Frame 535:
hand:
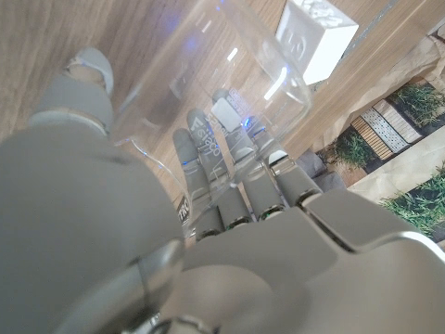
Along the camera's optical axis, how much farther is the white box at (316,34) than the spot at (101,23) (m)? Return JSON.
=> {"estimate_m": 0.045}
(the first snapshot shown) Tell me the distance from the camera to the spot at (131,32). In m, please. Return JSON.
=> {"estimate_m": 0.147}
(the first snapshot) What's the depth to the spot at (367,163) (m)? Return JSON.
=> {"estimate_m": 0.496}
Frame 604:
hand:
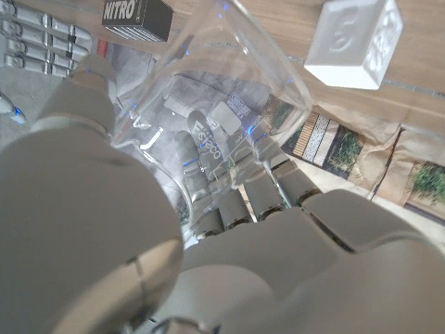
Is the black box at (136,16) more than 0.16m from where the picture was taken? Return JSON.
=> {"estimate": true}
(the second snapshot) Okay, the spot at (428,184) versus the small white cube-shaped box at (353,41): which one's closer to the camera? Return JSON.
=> {"estimate": "small white cube-shaped box at (353,41)"}
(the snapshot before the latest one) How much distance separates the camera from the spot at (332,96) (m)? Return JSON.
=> {"estimate_m": 0.420}
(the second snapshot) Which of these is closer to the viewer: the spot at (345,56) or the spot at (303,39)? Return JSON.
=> {"estimate": "spot at (345,56)"}
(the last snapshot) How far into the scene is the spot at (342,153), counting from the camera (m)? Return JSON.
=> {"estimate_m": 0.551}
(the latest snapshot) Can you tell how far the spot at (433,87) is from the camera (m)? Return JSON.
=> {"estimate_m": 0.266}
